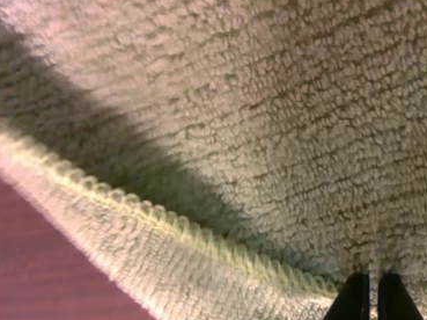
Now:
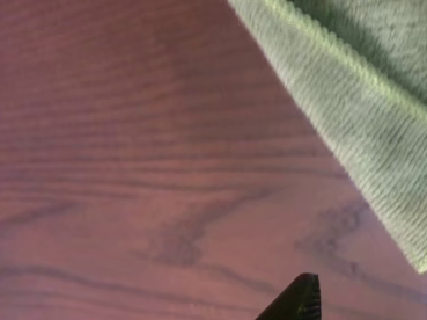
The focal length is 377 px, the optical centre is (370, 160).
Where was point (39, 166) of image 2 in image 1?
out of view
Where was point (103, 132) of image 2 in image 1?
out of view
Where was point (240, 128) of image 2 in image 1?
out of view
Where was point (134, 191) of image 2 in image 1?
out of view
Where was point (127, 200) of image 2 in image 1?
out of view
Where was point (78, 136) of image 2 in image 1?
out of view
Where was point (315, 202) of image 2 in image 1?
out of view
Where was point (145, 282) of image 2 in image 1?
out of view
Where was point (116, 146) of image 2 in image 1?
out of view
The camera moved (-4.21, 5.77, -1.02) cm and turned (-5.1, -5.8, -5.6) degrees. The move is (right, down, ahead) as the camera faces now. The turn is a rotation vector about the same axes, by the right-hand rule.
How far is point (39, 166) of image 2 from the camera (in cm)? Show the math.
In image 1: out of view, so can't triangulate
Depth by eye ≈ 21.6 cm
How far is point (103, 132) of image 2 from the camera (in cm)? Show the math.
In image 1: out of view, so can't triangulate
Depth by eye ≈ 18.5 cm
